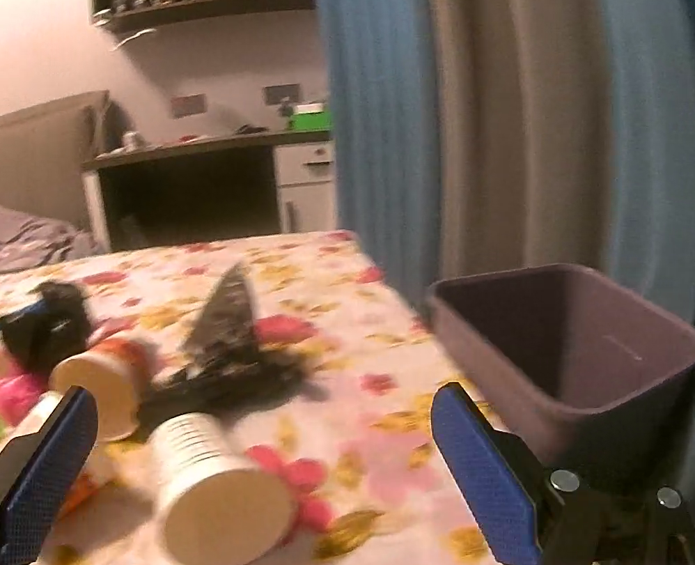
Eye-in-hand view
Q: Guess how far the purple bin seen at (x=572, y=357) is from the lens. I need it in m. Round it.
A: 0.50 metres.
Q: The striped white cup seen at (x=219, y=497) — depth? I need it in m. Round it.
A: 0.17 metres.
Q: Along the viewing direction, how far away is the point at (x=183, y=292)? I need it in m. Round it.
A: 0.55 metres.
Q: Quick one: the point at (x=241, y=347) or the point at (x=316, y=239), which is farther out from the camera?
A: The point at (x=316, y=239).
